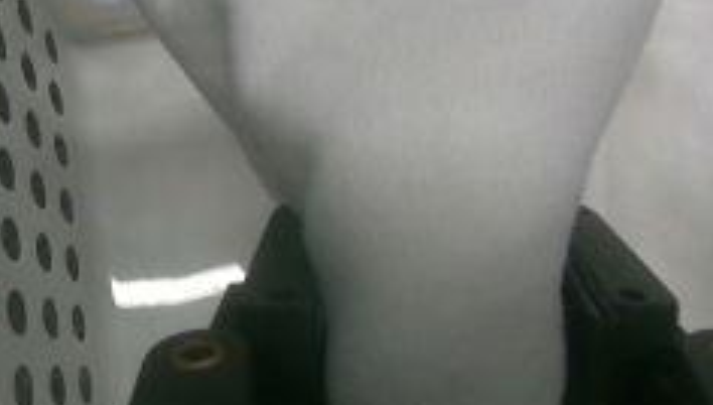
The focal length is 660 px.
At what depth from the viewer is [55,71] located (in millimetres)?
166

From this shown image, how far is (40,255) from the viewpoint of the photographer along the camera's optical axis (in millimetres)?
136

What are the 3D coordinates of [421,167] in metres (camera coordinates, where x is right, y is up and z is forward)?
(0.007, 0.004, 0.075)

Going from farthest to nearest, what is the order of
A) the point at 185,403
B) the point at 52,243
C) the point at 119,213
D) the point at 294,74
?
the point at 119,213
the point at 52,243
the point at 294,74
the point at 185,403

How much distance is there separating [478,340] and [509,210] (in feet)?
0.05

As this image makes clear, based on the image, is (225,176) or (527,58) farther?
(225,176)

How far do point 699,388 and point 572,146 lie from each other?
0.098 feet

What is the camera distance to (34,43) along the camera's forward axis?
0.507 feet

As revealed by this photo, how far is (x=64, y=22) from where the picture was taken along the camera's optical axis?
0.17 m

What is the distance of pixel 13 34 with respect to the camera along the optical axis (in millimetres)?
143

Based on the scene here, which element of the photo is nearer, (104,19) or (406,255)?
(406,255)

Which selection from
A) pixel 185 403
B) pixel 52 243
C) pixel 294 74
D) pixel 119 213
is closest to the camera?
pixel 185 403

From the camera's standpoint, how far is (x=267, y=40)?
0.09 meters

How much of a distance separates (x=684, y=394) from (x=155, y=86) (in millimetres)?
154

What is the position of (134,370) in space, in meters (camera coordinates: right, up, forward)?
(-0.055, -0.042, 0.162)

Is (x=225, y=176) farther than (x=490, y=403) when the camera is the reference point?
Yes

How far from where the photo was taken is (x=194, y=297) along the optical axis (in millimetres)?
169

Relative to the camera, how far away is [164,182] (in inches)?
6.89

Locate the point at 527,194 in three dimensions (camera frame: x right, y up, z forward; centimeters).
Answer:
(1.9, 0.1, 7.5)

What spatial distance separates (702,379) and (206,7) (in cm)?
7.6

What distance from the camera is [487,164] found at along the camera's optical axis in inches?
2.91

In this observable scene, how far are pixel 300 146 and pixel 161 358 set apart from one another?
0.100 feet

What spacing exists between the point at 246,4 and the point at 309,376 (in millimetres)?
49
